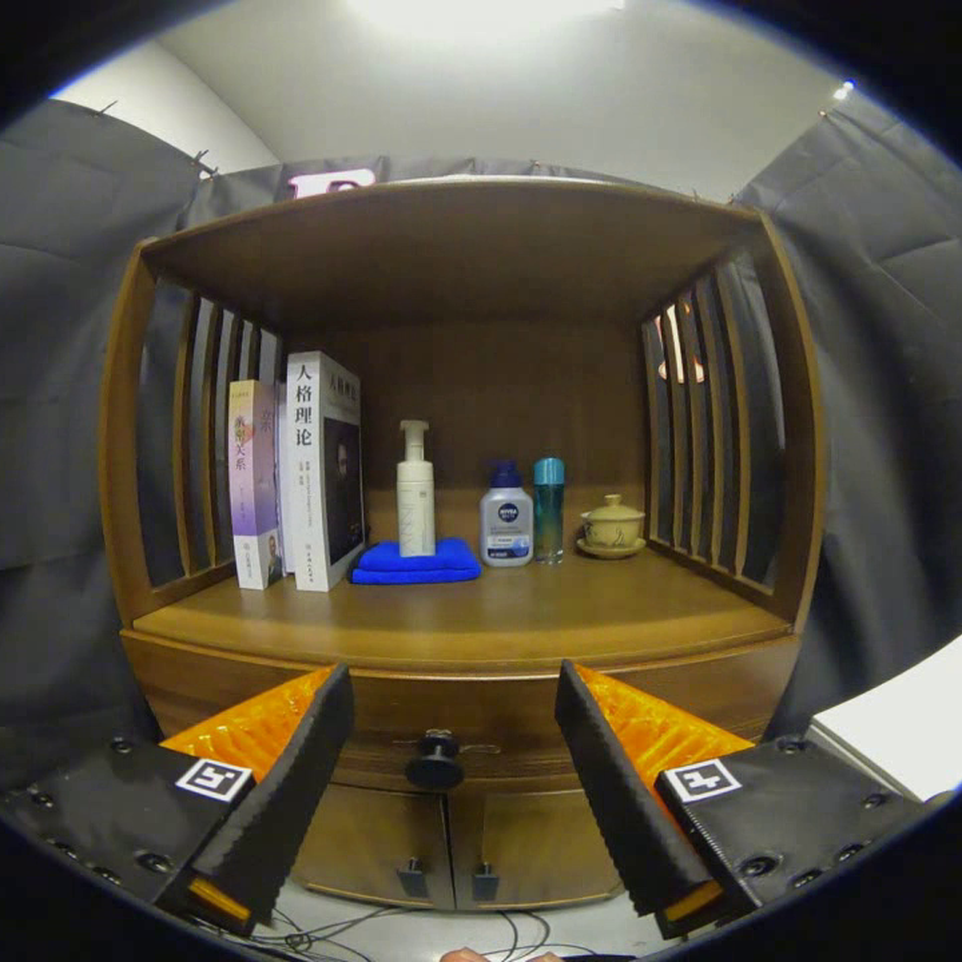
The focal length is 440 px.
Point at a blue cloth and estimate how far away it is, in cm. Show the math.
Position in the image: (450, 565)
Edge pixels: (356, 565), (475, 558)
Size in pixels = sqrt((475 - 356)^2 + (565 - 558)^2) = 119 px
Actual size: about 12.5 cm
Distance = focal length * actual size / size in pixels = 440 * 12.5 / 119 = 46.2 cm
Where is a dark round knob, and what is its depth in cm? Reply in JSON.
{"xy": [433, 770], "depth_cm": 22.5}
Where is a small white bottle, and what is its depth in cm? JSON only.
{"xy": [416, 496], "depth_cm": 49.8}
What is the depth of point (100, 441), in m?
0.258
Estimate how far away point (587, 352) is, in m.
0.573
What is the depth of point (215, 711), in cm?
26.8
